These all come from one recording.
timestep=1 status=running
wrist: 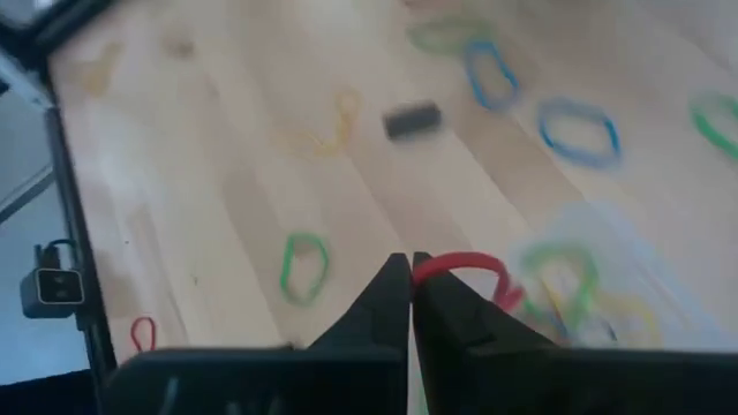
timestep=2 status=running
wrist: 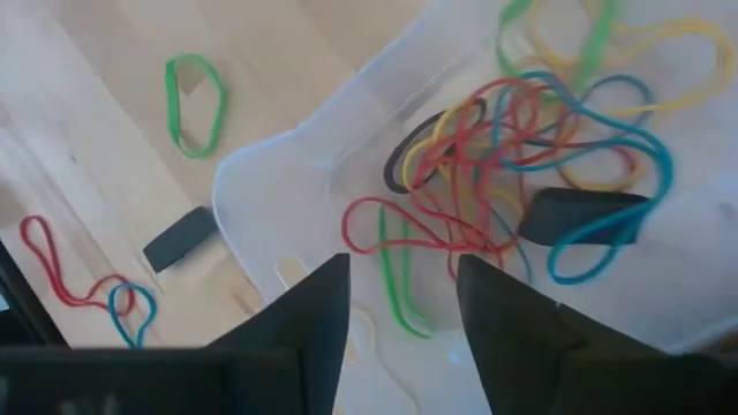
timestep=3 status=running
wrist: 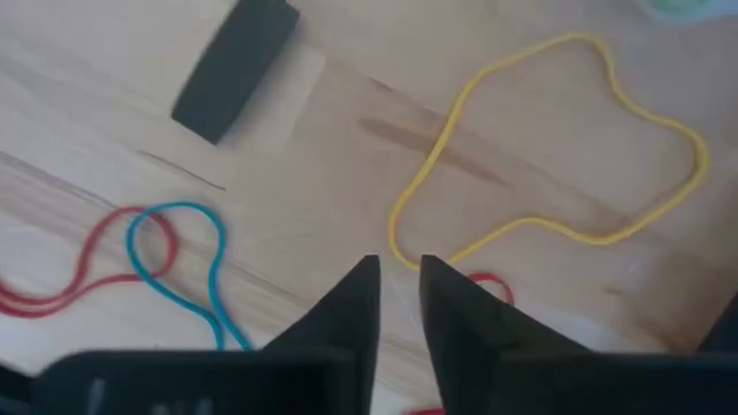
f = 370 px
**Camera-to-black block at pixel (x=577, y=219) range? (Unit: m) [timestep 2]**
About 0.158 meters from the camera.

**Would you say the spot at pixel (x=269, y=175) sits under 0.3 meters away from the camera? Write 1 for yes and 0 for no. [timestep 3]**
1

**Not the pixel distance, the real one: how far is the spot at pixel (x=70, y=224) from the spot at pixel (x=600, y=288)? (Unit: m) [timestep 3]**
0.229 meters or so.

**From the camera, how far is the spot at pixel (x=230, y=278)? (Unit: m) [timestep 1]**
It's 0.378 meters away.

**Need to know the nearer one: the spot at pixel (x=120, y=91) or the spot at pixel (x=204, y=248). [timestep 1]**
Should be the spot at pixel (x=204, y=248).

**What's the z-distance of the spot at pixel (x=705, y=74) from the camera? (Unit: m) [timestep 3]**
Maybe 0.146 meters.

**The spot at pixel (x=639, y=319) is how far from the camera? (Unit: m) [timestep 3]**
The depth is 0.168 meters.

